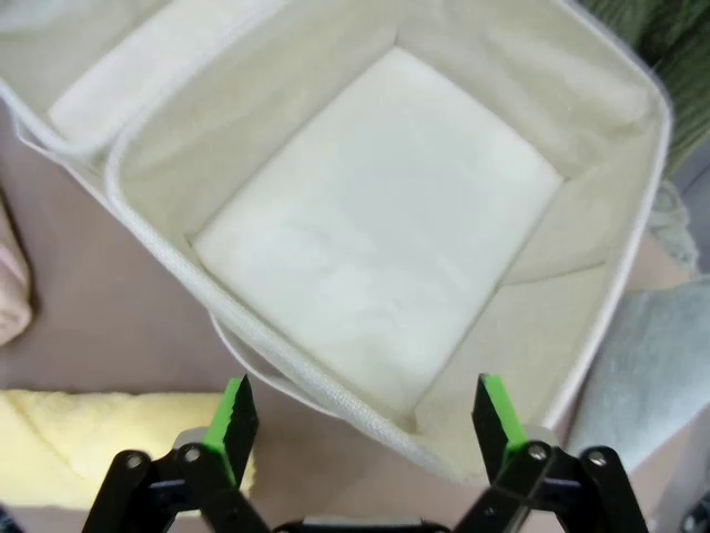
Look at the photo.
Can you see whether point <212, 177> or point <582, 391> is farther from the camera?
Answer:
point <582, 391>
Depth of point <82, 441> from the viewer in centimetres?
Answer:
17.9
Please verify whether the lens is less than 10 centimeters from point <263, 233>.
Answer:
no
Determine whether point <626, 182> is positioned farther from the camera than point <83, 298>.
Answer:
no
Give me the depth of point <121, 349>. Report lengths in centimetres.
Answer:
26.1
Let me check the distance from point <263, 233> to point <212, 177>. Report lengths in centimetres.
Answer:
6.1
